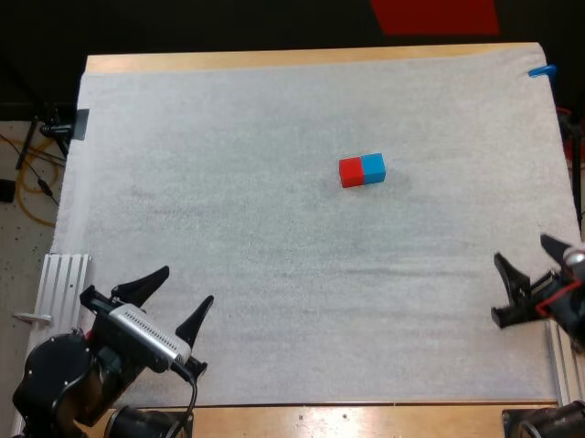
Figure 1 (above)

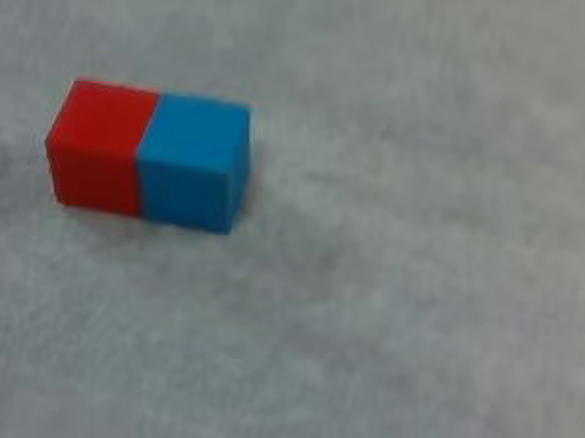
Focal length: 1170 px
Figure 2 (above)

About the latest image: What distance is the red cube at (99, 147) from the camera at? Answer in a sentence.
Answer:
The distance from the camera to the red cube at (99, 147) is 48.9 centimeters.
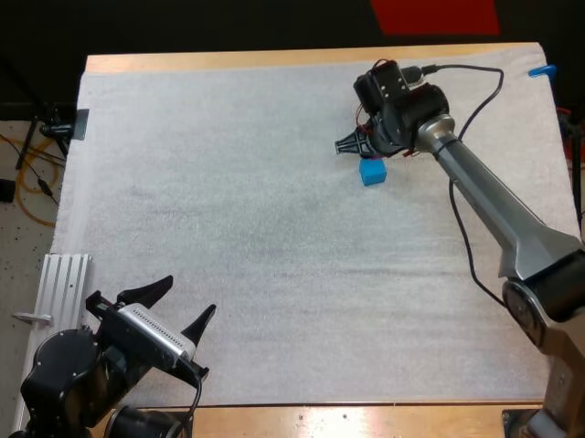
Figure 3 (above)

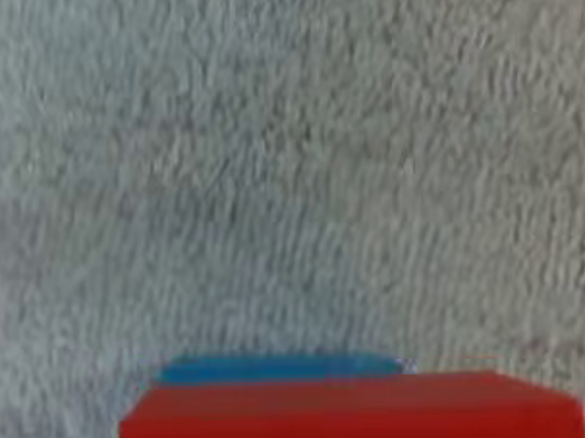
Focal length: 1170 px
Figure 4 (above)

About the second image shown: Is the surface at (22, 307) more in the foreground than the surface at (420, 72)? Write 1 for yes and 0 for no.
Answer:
1
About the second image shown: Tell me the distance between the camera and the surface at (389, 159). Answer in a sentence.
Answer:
The z-distance from the camera to the surface at (389, 159) is 54.5 centimeters.
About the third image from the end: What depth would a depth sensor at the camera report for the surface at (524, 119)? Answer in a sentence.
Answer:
In camera coordinates, the surface at (524, 119) has a depth of 56.4 centimeters.
